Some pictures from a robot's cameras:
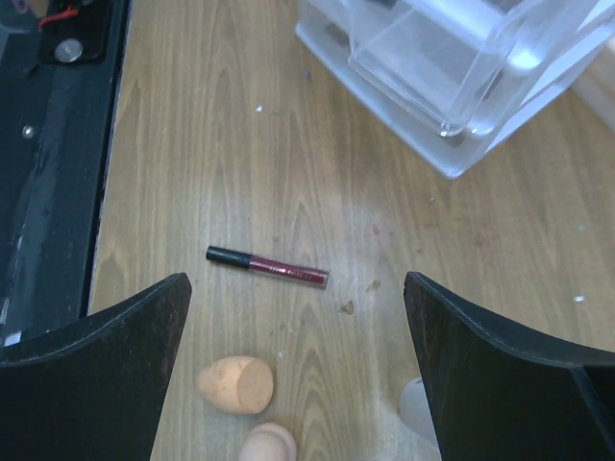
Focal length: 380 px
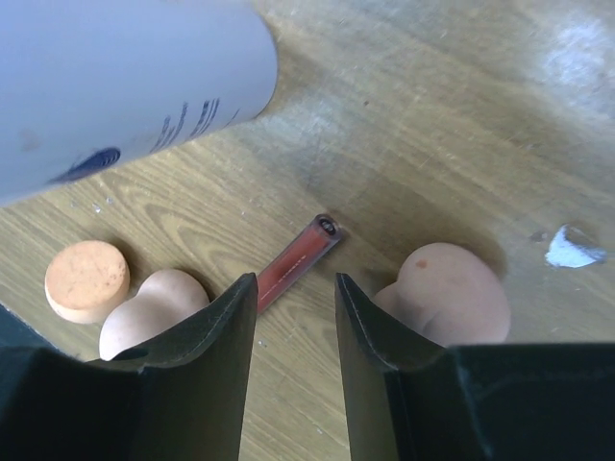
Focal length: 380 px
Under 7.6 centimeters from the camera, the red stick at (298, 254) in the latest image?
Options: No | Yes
No
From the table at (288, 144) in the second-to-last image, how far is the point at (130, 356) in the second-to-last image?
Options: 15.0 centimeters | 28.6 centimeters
28.6 centimeters
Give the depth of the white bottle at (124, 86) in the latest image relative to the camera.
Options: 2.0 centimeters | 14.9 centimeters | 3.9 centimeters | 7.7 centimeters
7.7 centimeters
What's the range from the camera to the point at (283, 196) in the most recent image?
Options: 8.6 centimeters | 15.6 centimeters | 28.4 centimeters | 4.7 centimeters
15.6 centimeters
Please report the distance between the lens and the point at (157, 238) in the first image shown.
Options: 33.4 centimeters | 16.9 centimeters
33.4 centimeters
